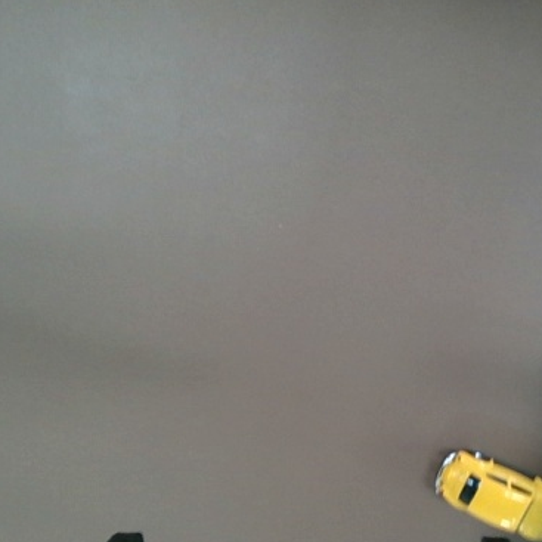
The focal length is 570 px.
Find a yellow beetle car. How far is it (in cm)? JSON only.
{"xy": [499, 492], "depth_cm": 45.8}
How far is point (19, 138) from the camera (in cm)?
45.0
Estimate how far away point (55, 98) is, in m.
0.443
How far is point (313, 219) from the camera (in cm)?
45.3
